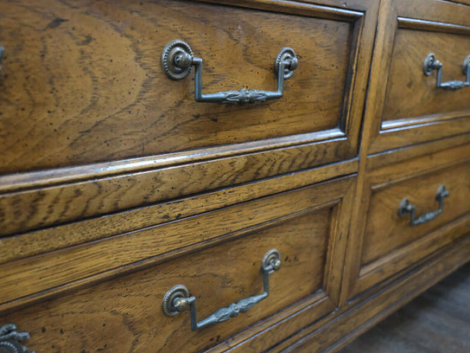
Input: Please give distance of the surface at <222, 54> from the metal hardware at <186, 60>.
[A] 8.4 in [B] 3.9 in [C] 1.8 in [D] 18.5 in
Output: C
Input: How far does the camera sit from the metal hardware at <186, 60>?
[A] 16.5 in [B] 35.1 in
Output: A
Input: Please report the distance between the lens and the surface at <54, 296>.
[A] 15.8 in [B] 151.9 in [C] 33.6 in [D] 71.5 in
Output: A
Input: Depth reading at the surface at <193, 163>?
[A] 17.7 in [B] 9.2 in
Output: A
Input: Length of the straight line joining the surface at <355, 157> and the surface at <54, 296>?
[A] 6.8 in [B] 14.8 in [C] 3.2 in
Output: B
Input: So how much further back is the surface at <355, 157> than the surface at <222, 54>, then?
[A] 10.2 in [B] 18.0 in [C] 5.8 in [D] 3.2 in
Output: C
